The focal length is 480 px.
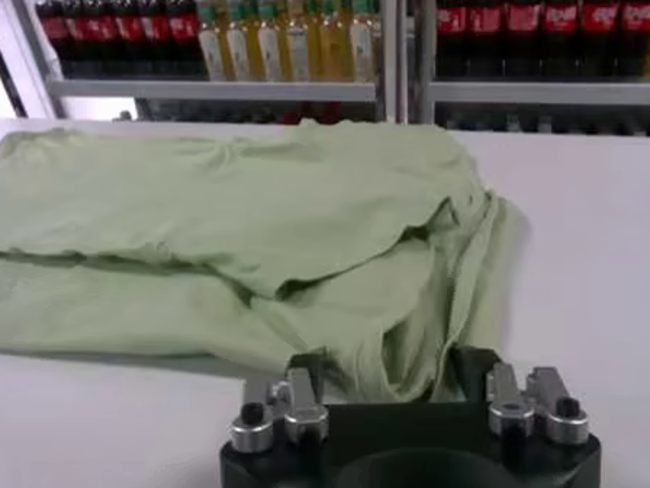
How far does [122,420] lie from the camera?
250mm

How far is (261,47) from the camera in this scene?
1.109 meters

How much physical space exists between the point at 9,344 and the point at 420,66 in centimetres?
90.2

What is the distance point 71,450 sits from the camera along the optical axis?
0.780 feet

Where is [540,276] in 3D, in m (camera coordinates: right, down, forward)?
(0.144, 0.022, 0.305)

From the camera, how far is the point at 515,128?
108.4 centimetres

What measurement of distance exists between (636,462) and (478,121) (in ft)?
3.599

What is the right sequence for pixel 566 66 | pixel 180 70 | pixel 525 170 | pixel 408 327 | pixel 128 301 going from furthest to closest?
1. pixel 180 70
2. pixel 566 66
3. pixel 525 170
4. pixel 128 301
5. pixel 408 327

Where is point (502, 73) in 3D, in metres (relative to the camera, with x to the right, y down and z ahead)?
(0.374, -0.359, 0.982)

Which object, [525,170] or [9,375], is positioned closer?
[9,375]

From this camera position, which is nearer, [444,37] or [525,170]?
[525,170]

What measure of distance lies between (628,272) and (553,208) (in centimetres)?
9.4

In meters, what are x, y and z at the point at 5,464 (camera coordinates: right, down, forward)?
(-0.146, 0.101, 0.236)

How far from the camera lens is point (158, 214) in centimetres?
42.3

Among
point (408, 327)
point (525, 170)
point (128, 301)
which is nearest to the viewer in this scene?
point (408, 327)

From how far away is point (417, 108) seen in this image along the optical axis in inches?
41.11

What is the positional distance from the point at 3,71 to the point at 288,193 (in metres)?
1.175

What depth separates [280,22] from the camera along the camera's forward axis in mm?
1084

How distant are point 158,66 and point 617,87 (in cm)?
103.9

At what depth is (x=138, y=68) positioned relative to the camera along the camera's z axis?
1.256 m

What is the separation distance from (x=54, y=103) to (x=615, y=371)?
7.952 feet

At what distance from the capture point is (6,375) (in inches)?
11.31

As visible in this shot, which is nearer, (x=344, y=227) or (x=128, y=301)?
(x=128, y=301)
